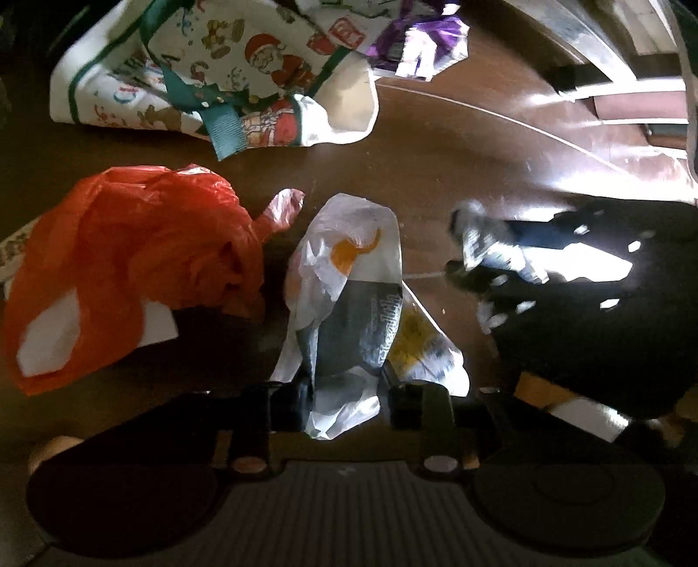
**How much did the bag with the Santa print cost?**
Can't tell from the photo.

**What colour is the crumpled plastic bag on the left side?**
Red-orange.

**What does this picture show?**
A dark gripper is over a brown surface scattered with plastic bags and wrappers, with a Santa-print bag near the top.

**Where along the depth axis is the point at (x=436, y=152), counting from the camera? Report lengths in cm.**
The camera is separated from the point at (x=436, y=152) by 24.1 centimetres.

